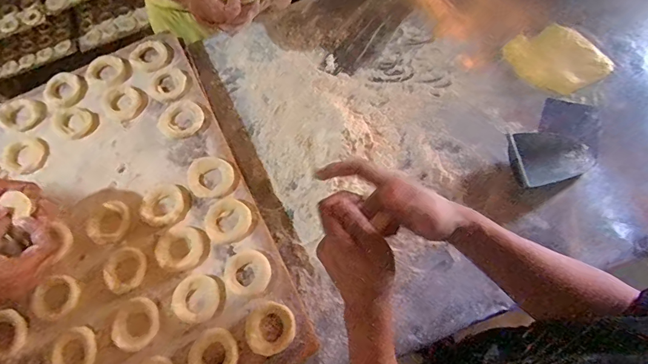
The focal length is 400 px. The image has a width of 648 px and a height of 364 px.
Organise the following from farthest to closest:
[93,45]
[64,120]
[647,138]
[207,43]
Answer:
[93,45] → [207,43] → [64,120] → [647,138]

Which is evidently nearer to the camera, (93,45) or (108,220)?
(108,220)

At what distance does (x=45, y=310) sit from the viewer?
0.538 meters

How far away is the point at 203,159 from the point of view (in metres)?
0.612

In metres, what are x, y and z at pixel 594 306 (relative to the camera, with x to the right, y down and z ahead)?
(0.276, 0.127, 0.404)

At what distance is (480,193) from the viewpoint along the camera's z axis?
59.2cm

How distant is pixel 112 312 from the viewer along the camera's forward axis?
53.2 centimetres

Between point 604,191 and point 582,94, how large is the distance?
16.4 cm

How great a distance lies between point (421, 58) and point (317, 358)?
0.506m

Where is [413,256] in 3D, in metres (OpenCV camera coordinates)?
(0.128, 0.106, 0.568)

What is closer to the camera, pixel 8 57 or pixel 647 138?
pixel 647 138

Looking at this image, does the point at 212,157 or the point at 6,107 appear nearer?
the point at 212,157

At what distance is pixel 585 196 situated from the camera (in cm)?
56.6

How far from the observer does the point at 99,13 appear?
1.659 meters

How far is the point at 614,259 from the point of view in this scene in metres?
0.542

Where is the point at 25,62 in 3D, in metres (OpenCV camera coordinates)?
(-1.273, -0.510, 1.689)

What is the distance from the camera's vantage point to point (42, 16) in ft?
4.808

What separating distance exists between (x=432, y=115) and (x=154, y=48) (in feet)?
1.601

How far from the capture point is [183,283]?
1.771ft

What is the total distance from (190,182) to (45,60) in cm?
153.3

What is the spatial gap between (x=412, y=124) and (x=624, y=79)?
1.124 feet

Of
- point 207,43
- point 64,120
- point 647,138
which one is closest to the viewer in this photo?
point 647,138

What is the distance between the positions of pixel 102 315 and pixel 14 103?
1.353ft
